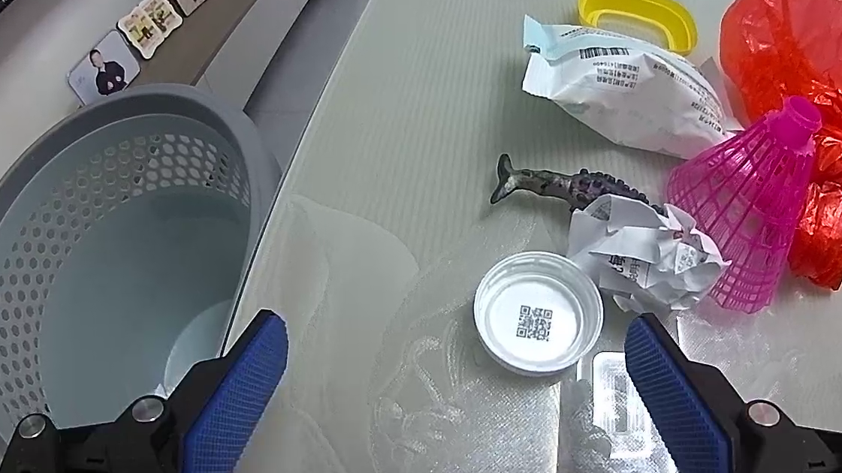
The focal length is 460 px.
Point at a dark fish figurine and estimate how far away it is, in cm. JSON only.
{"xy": [562, 185], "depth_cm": 16.3}
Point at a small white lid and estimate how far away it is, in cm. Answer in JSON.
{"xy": [538, 314], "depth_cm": 14.2}
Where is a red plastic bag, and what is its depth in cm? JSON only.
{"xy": [810, 79], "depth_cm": 15.4}
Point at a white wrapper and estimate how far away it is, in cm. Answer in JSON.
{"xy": [630, 87], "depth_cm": 16.8}
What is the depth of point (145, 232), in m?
0.322
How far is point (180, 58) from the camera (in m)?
0.834
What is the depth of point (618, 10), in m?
0.260
